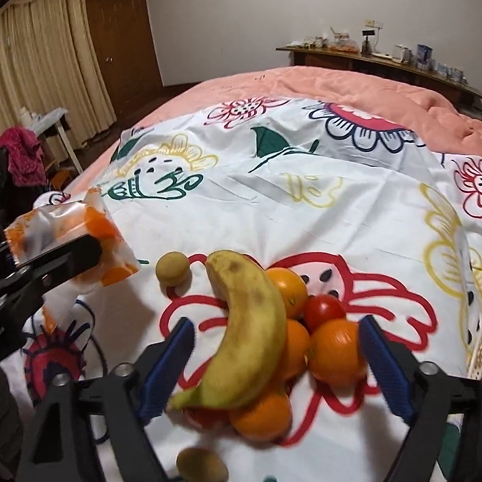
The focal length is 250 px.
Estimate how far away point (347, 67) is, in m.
1.665
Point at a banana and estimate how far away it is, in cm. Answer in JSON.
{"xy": [243, 363], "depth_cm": 10.7}
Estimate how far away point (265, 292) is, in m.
0.132
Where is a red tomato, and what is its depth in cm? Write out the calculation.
Position in the image: (321, 309)
Opposite edges: (304, 318), (340, 301)
Span in the image = √((340 - 304)² + (318 - 301)²) = 40 px
Real span ≈ 2.7 cm
Distance from the camera = focal length × real span / span in the image = 250 × 2.7 / 40 = 16.9 cm
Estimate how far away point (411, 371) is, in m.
0.068
